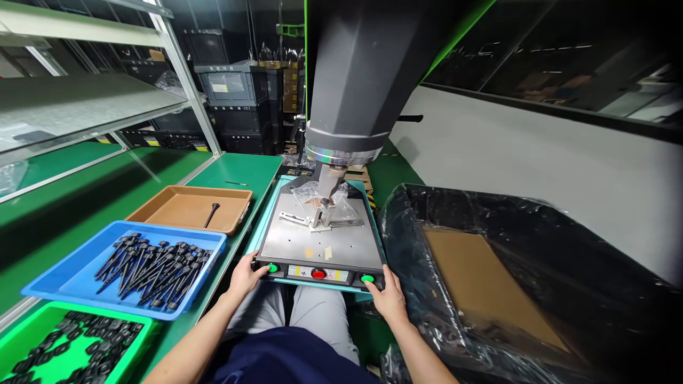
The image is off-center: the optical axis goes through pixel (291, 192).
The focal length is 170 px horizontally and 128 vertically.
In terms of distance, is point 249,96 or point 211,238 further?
point 249,96

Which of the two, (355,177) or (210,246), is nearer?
(210,246)

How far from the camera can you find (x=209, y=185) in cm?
81.4

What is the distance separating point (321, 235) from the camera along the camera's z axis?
0.58 m

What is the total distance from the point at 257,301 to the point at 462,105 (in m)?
2.62

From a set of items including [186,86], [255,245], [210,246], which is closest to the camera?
[210,246]

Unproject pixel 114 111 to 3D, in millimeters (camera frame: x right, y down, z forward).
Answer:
(-599, -363, 565)

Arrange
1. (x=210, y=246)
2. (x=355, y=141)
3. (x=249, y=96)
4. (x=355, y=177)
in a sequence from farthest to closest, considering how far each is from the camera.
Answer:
(x=355, y=177) > (x=249, y=96) > (x=210, y=246) > (x=355, y=141)

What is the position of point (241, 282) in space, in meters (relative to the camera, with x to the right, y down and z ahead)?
(-0.130, 0.309, 0.431)

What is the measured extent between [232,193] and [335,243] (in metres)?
0.46

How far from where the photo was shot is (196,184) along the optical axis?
0.82m

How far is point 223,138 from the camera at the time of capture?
4.898ft

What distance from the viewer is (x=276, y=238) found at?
56.5 cm

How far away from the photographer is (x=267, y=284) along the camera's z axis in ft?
2.13

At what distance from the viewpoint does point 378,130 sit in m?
0.24

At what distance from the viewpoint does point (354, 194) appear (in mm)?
752

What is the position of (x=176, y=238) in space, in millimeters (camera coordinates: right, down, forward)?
(-384, 206, 556)

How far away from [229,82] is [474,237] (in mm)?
1830

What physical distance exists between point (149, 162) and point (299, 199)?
1129 millimetres

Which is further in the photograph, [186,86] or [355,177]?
[355,177]

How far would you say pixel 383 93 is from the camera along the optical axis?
0.645ft

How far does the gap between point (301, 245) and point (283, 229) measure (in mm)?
98

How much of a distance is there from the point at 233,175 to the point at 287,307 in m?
0.81
